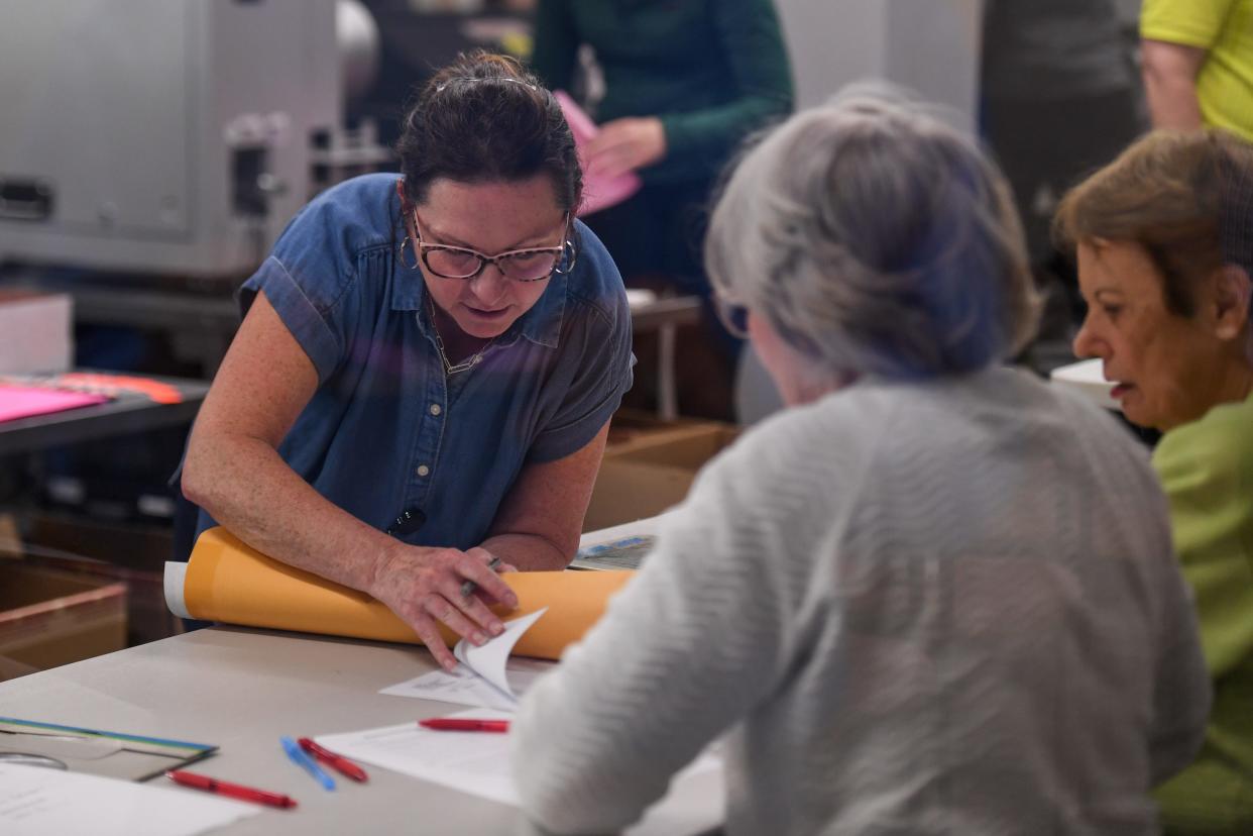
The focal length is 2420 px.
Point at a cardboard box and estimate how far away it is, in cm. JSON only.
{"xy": [651, 466], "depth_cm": 322.6}
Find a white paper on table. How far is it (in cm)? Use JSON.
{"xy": [481, 672], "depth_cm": 216.3}
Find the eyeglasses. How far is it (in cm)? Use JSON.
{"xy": [502, 260], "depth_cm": 236.7}
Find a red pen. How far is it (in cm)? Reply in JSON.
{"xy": [229, 789], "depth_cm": 192.4}
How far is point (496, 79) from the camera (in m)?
2.365
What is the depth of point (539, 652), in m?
2.210
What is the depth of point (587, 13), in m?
3.946
